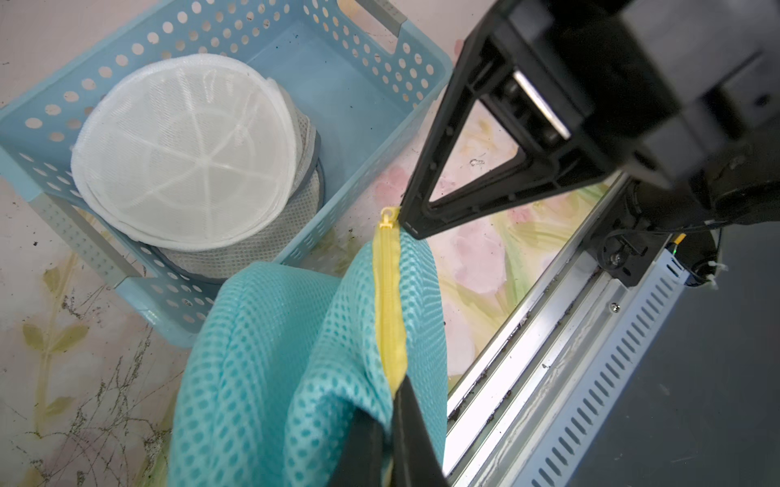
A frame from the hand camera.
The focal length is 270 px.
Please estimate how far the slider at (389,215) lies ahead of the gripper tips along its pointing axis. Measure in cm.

6.8 cm in the pointing direction.

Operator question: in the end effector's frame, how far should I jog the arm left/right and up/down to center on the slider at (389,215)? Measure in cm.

It's 0.2 cm right and 3.4 cm up.

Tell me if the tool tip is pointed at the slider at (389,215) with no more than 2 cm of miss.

no

